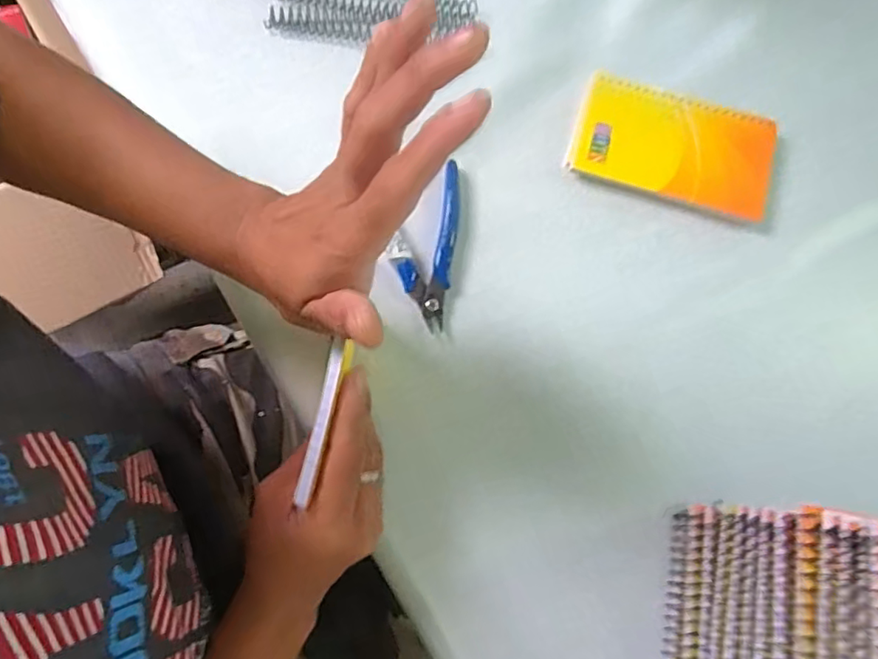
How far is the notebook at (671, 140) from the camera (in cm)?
39.3
